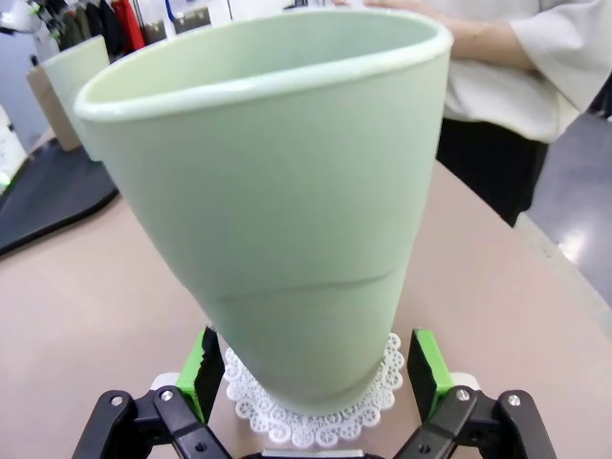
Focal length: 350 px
Operator: What's the camera's distance to the coaster located at 306,429, in m? Leave out the unit.
Robot: 0.150
Operator: How far off is the spot at pixel 588,278 from whoever took this picture, in m? Leave out the unit.
Robot: 1.132
Operator: What is the distance between the camera and the spot at pixel 274,367, in m? Leave out the unit.
Robot: 0.111
Operator: Where along the depth axis is the spot at pixel 102,325, counting from the camera, in m? Leave out the unit.
Robot: 0.208
Operator: the spot at pixel 560,85 or the spot at pixel 443,440 nearer to camera
Robot: spot at pixel 443,440
Operator: Quick one: depth of the spot at pixel 508,35, in m? Leave out the unit.
Robot: 0.322
Operator: I'd like the distance from the camera to the spot at pixel 154,291. (in m) Leave out the unit.
Robot: 0.226
